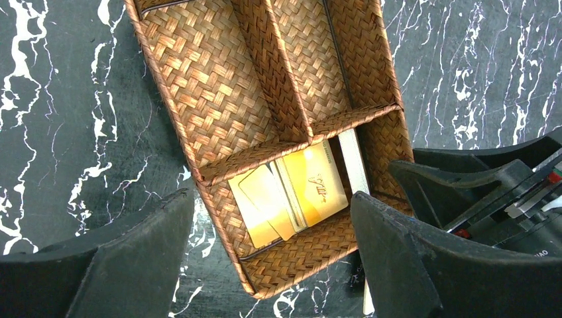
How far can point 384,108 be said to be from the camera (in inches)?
9.94

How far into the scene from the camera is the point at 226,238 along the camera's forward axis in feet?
0.707

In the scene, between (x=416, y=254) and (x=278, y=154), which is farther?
(x=278, y=154)

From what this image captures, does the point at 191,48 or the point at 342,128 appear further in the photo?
the point at 191,48

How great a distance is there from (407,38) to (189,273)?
0.367 metres

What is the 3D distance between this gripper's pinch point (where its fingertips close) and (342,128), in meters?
0.118

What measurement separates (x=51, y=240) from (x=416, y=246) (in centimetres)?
29.3

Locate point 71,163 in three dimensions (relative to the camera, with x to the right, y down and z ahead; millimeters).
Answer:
(-177, 2, 246)

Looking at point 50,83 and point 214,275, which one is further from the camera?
point 214,275

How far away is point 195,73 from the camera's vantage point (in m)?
0.267

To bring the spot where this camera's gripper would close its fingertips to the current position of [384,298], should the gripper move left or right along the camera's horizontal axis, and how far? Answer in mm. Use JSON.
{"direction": "right", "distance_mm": 42}

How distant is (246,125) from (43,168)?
0.587 ft

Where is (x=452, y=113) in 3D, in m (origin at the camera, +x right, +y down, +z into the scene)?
(0.238, -0.065, 0.383)

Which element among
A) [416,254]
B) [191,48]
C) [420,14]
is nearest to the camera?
[416,254]

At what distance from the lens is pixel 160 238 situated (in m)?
0.107

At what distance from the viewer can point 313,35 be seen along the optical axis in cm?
30.2

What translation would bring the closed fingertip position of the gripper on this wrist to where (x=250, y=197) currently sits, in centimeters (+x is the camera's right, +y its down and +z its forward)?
(-2.3, 1.9, 14.4)

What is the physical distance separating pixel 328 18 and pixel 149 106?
8.03 inches

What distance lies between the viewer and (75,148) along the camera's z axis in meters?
0.245

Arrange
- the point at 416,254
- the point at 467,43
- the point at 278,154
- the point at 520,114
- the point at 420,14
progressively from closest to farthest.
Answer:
the point at 416,254
the point at 278,154
the point at 420,14
the point at 467,43
the point at 520,114

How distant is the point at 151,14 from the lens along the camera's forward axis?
9.84 inches

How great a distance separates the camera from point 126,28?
24.7 centimetres

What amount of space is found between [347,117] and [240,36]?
13.1 centimetres

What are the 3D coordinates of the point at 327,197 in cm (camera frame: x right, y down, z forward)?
(5.6, 3.9, 30.9)

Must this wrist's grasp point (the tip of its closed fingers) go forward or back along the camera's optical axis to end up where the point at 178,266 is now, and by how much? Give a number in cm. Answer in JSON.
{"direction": "back", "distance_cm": 2.2}

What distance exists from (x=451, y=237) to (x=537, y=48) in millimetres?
512

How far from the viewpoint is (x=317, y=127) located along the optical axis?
27.6cm
